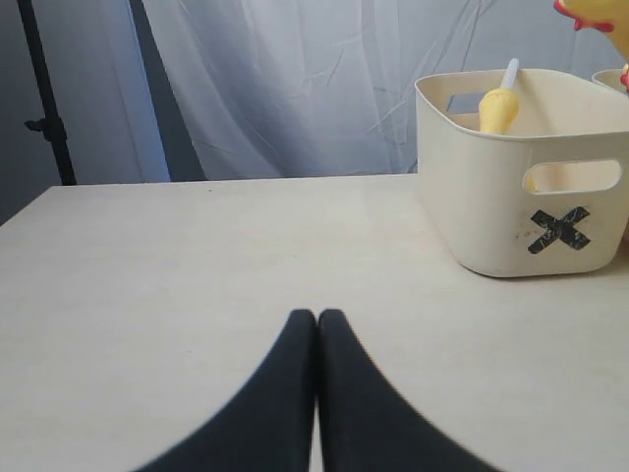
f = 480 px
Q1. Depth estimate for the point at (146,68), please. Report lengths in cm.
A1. ~90.7 centimeters

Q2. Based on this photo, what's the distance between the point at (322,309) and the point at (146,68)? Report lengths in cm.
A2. ~67.1 centimeters

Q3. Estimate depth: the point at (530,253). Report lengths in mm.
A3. ~441 millimeters

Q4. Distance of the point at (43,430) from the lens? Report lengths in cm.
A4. ~33.7 centimeters

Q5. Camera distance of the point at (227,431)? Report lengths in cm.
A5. ~6.7 centimeters

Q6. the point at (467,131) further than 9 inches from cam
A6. yes

